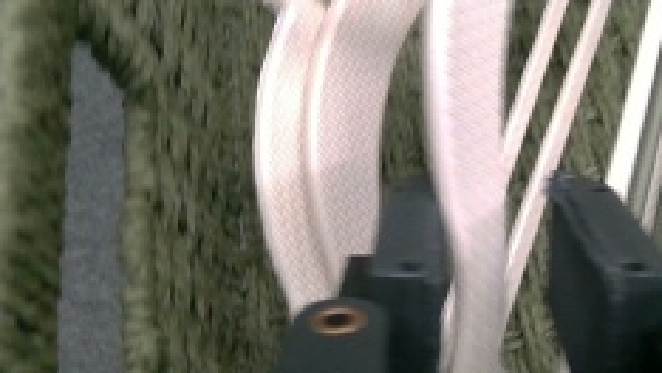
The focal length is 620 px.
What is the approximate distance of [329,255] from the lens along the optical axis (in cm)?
12.0

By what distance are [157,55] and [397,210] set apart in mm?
96

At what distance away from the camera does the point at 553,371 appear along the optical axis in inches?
7.06

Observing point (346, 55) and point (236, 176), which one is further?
point (236, 176)

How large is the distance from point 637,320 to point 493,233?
0.102 ft

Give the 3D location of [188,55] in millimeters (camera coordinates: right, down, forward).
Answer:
(-42, -40, 197)

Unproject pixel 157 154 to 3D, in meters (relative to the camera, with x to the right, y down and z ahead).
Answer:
(-0.041, -0.008, 0.156)

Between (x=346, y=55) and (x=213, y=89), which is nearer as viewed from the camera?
(x=346, y=55)

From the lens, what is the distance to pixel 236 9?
249 mm

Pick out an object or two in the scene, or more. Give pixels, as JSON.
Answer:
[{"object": "cream hanger", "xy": [473, 91]}]

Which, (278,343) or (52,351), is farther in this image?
(278,343)

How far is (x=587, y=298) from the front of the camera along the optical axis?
79 mm

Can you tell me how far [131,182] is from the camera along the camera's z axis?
14.5 cm

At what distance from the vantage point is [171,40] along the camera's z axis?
0.596ft

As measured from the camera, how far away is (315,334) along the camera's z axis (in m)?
0.07

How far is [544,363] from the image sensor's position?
7.12 inches

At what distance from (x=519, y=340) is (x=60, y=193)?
136mm

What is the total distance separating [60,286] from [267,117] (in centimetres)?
4.5
